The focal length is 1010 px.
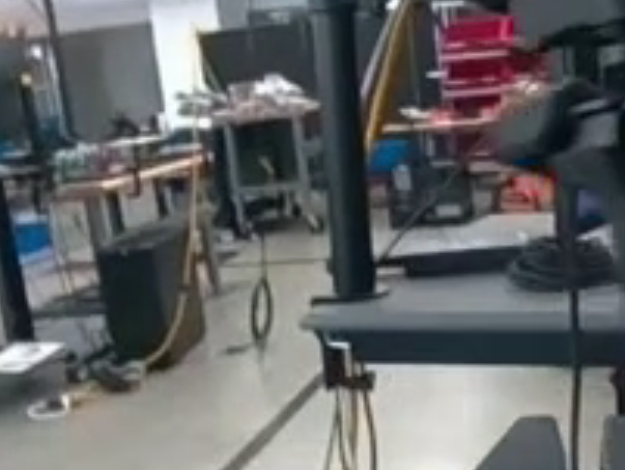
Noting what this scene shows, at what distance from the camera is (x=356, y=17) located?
1109 mm

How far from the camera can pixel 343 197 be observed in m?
1.146

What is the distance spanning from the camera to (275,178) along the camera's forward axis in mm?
5997

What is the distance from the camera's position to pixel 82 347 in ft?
15.308

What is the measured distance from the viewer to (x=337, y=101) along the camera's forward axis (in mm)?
1126

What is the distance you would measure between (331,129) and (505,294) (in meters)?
0.266

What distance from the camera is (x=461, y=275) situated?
1.181 metres

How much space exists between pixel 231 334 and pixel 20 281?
0.958 meters

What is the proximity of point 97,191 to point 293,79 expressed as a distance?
1.540 m

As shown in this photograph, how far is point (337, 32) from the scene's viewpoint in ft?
3.637

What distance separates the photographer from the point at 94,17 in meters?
5.699

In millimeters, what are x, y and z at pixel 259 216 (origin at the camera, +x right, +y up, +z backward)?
(-283, 104, -6029)

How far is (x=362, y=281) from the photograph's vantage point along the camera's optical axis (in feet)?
3.801

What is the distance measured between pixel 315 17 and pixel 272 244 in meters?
4.986

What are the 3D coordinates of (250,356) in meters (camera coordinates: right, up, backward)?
(-0.255, -0.534, -4.498)

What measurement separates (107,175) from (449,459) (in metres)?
2.468

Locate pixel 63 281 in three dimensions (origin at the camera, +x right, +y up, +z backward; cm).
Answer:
(-120.8, -23.9, -525.7)
